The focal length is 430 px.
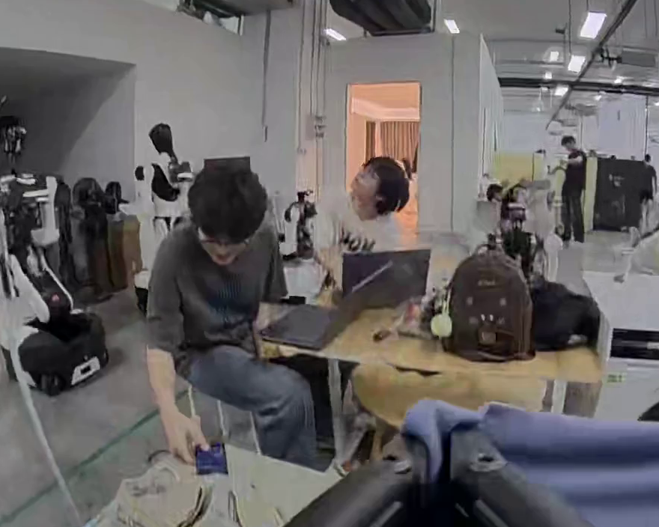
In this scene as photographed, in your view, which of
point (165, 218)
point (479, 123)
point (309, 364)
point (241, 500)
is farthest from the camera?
point (479, 123)

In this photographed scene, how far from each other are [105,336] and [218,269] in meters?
2.39

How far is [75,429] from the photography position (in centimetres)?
196.1

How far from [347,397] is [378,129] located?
16.703 ft

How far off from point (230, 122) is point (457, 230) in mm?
3466

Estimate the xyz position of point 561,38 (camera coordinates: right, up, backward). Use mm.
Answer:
(3914, 4040, -6032)

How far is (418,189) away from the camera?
586.2 cm

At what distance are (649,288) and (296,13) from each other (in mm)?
5741

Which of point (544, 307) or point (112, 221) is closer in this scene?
point (544, 307)

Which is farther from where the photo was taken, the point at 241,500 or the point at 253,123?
the point at 253,123

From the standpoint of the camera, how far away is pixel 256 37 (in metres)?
5.54

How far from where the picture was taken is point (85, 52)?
11.660 feet

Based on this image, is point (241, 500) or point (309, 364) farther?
point (309, 364)

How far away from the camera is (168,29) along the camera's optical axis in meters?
4.39

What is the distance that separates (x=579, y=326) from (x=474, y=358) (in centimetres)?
32.8

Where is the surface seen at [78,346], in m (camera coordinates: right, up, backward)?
(-1.550, -0.498, -2.338)

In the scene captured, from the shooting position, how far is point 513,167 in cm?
620.6

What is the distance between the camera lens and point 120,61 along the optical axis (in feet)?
12.95

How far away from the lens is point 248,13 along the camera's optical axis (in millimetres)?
5380

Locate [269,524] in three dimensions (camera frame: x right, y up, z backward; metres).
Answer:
(-0.124, -0.445, -0.655)

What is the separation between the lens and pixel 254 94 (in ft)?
19.05

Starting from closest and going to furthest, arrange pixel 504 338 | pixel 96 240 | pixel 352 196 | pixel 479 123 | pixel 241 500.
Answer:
pixel 241 500 < pixel 504 338 < pixel 352 196 < pixel 96 240 < pixel 479 123

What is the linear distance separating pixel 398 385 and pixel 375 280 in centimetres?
47.0
